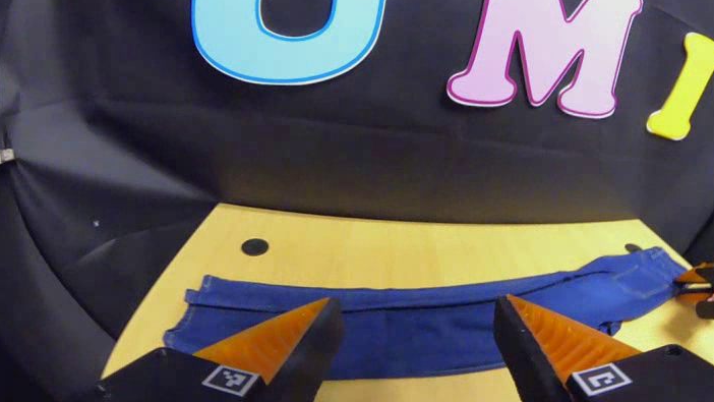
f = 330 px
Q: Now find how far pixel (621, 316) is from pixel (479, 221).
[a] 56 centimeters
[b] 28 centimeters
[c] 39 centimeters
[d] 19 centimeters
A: [c]
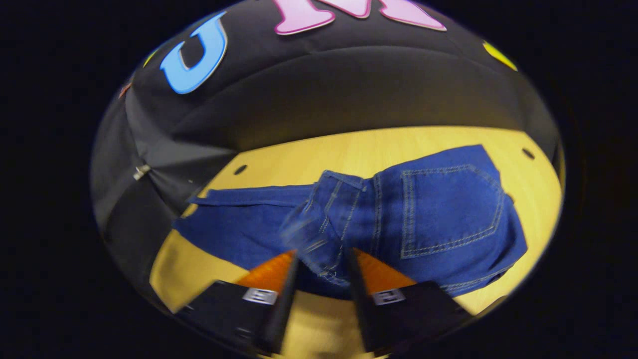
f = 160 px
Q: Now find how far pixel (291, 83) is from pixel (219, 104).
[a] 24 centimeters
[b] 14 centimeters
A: [a]
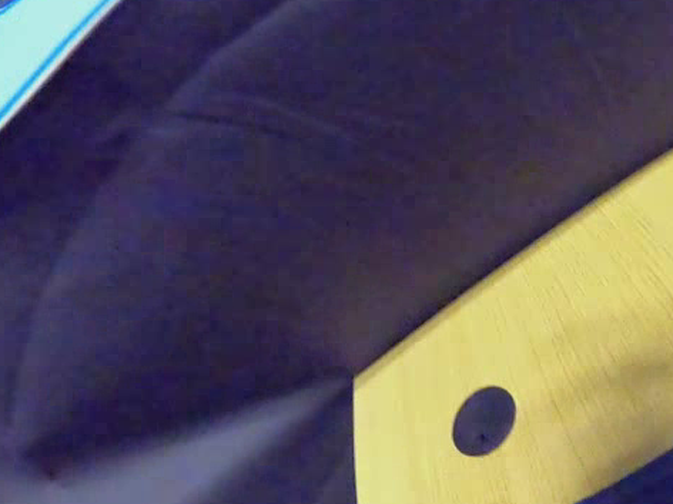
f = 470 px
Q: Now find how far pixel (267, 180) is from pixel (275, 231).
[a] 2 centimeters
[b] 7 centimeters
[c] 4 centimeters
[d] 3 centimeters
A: [c]
